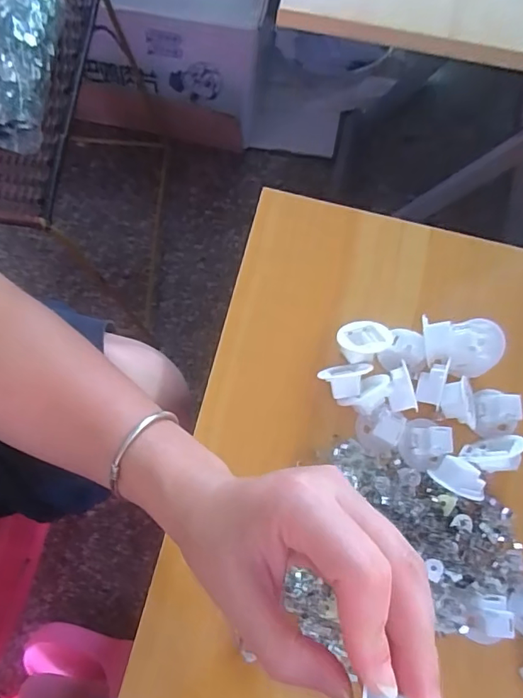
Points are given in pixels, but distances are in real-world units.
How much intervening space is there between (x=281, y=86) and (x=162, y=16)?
0.988 feet

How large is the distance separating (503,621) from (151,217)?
2.855ft

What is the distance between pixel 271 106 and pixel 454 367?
0.917 meters

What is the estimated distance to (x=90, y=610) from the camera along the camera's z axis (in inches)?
26.38

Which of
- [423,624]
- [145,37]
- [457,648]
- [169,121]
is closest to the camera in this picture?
[423,624]

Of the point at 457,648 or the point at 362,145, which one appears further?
the point at 362,145

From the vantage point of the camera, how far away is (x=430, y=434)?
0.307 m

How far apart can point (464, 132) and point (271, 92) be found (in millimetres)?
381

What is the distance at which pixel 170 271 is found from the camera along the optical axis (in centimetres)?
92.7

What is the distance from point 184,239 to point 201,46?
0.298 metres

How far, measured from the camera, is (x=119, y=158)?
3.263ft

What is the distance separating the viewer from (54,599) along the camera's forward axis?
0.675 metres

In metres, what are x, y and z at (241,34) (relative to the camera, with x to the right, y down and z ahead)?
(-0.046, -0.493, 0.886)

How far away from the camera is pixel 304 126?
1112 millimetres

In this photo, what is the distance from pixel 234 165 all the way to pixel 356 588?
99.9cm

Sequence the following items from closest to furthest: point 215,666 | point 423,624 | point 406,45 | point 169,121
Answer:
point 423,624 → point 215,666 → point 406,45 → point 169,121

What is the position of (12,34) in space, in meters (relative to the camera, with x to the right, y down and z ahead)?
(-0.311, -0.376, 0.632)

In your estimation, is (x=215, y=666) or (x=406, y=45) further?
(x=406, y=45)

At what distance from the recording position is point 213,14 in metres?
0.903

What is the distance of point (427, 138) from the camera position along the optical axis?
109.8 centimetres

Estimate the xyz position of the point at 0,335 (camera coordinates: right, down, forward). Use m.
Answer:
(-0.155, -0.006, 0.272)

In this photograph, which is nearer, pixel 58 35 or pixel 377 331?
pixel 377 331

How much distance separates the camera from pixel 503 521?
0.303 m
